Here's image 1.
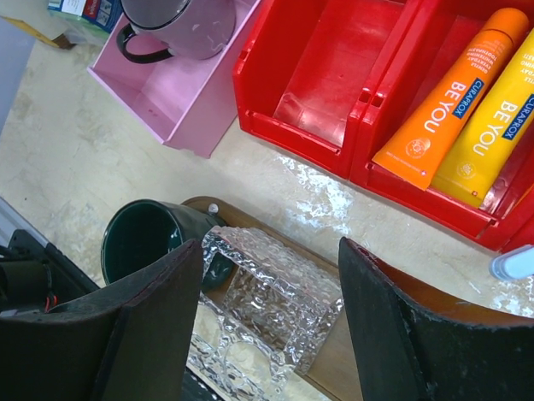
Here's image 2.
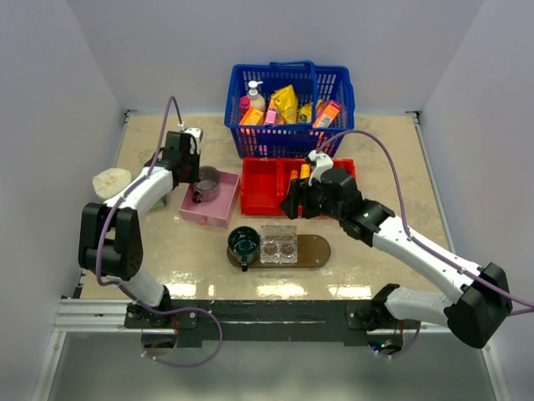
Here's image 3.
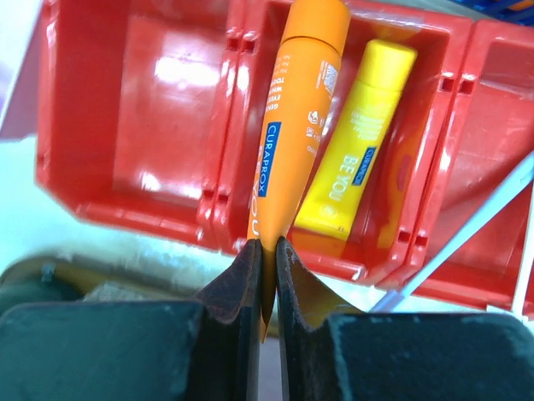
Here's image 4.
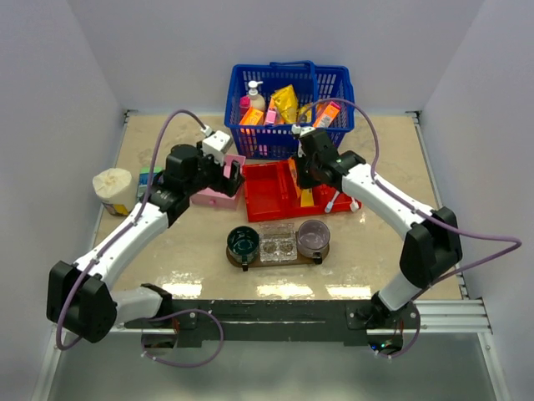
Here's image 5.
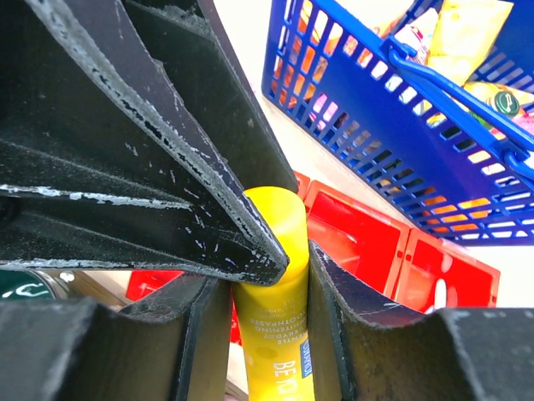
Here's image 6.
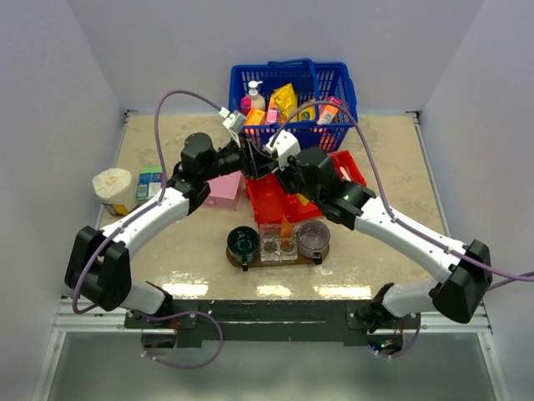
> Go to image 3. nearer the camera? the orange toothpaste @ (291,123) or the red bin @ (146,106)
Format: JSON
{"result": "orange toothpaste"}
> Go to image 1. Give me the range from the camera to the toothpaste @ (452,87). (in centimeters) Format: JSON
{"result_cm": 24.5}
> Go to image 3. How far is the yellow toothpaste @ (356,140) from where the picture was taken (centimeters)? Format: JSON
{"result_cm": 21.9}
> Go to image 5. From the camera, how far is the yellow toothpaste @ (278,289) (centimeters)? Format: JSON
{"result_cm": 11.1}
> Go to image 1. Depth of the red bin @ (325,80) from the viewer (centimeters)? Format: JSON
{"result_cm": 33.0}
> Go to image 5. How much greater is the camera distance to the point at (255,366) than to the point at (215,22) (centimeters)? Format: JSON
{"result_cm": 5.0}
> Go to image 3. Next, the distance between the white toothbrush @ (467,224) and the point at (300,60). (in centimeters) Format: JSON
{"result_cm": 18.4}
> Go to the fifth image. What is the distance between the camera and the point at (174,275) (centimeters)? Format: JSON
{"result_cm": 35.6}
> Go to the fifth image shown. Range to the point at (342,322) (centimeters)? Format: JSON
{"result_cm": 6.8}
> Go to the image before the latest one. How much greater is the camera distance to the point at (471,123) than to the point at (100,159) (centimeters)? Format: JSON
{"result_cm": 18.3}
